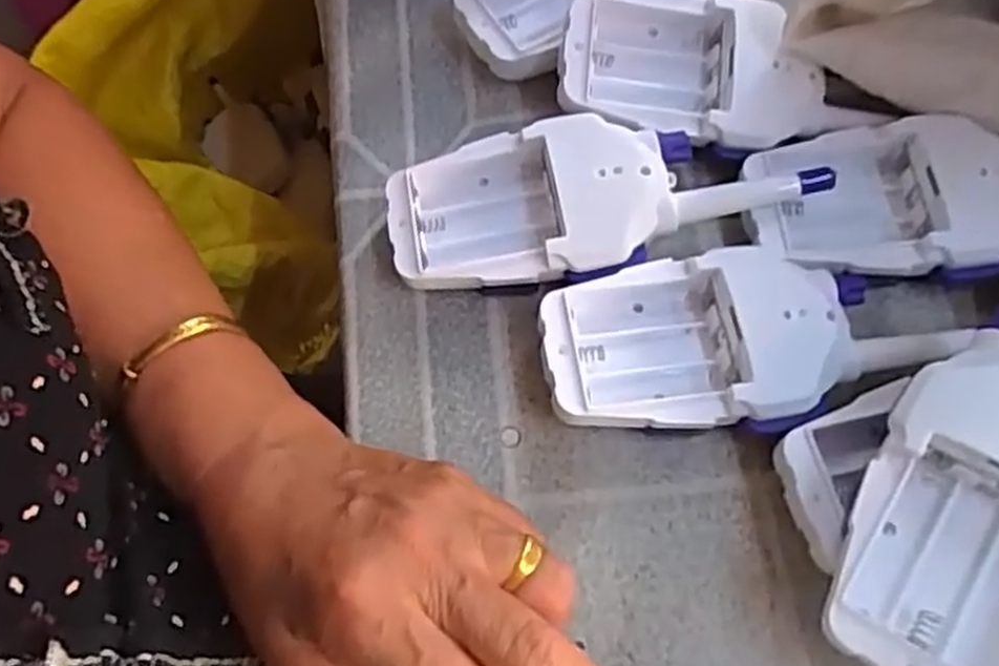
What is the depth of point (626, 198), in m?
0.306
